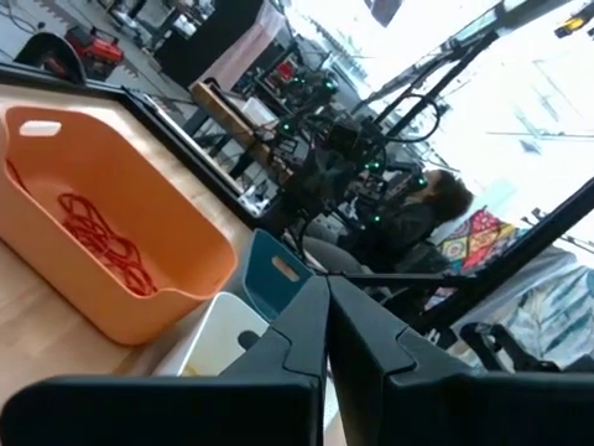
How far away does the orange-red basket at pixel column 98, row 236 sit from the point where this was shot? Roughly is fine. 0.4 meters
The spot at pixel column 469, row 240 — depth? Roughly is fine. 4.5 meters
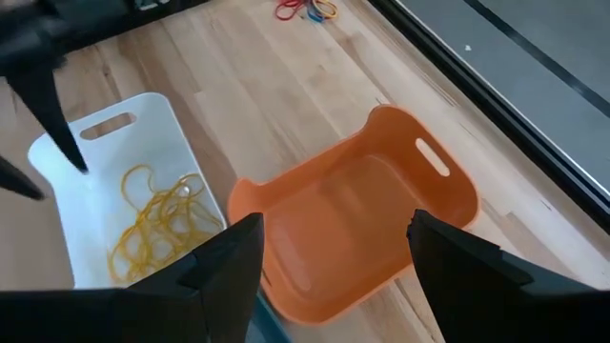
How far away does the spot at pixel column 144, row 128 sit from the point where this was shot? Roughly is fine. 0.3 meters
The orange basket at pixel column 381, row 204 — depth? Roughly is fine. 0.4 meters
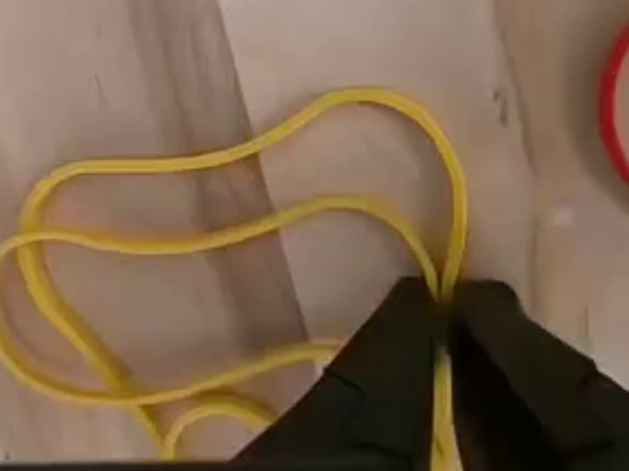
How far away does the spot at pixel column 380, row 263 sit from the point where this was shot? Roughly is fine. 0.1 meters
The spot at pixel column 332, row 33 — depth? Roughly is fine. 0.1 meters
